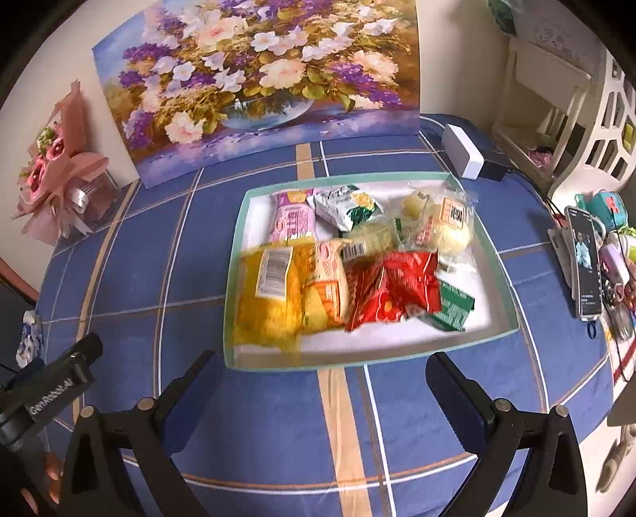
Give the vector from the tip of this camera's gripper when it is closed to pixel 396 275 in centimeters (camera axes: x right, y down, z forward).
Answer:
(5.4, -4.0, 4.5)

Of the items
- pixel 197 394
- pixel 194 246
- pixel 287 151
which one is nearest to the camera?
pixel 197 394

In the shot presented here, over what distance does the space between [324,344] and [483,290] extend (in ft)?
0.618

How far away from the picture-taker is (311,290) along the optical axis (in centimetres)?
20.8

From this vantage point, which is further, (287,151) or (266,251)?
(287,151)

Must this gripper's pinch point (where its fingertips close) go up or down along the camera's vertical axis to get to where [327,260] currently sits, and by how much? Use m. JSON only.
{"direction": "up", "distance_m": 0.053}

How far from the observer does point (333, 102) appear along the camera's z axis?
34.0 centimetres

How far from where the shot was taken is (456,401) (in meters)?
0.073

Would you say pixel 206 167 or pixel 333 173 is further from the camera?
pixel 206 167

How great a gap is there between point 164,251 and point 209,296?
0.134 metres

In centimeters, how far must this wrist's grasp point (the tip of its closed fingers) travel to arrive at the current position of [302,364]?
10.5

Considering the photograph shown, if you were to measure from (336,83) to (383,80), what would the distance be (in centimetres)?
8.2

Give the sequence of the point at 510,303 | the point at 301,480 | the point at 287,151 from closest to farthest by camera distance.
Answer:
the point at 301,480 → the point at 510,303 → the point at 287,151

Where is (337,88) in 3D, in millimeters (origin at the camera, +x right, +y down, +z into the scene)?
(27, -323, 319)

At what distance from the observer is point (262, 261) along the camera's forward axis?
0.190 metres

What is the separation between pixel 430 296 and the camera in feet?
0.529

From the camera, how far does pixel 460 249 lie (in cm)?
20.4

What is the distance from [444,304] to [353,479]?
184mm

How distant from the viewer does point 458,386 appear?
0.240 feet

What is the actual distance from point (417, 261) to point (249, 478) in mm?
254

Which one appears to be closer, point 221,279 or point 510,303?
point 510,303

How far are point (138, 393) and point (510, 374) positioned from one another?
1.426 feet

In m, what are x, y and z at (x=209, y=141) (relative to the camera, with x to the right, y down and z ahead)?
(-0.212, -0.260, 0.369)

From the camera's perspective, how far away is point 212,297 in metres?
0.270

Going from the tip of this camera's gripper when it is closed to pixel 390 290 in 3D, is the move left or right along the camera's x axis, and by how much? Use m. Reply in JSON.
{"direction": "right", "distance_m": 0.053}

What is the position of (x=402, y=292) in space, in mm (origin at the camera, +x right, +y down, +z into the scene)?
(60, 10, 175)

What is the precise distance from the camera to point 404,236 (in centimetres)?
24.1
